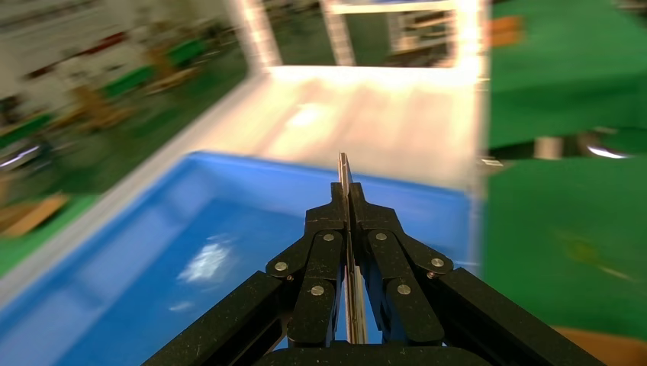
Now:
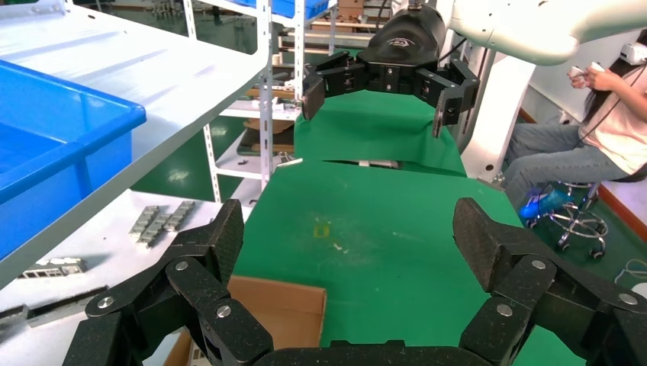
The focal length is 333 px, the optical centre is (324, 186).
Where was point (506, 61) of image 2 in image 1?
out of view
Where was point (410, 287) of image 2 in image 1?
out of view
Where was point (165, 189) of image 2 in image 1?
hidden
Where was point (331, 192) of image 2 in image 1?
[567, 199]
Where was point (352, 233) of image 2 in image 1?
[627, 253]
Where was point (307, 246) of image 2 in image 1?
[573, 274]
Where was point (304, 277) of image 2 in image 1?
[589, 316]
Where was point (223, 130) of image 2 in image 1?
hidden
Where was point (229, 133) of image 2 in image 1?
hidden
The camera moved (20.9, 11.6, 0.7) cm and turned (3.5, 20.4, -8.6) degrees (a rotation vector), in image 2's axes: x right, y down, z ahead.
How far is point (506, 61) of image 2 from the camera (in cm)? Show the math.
In image 1: out of view, so can't triangulate
Estimated depth: about 176.6 cm
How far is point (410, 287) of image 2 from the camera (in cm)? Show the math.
In image 1: out of view, so can't triangulate
Estimated depth: about 58.2 cm
